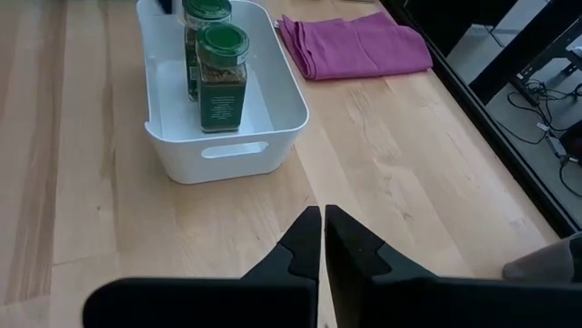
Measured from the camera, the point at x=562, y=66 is 98.6in away.
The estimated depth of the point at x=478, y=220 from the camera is 13.9in.
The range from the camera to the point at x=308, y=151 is 13.8in.
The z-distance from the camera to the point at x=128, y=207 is 10.5in.
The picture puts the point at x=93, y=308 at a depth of 1.5in.
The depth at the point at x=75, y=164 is 10.9in.
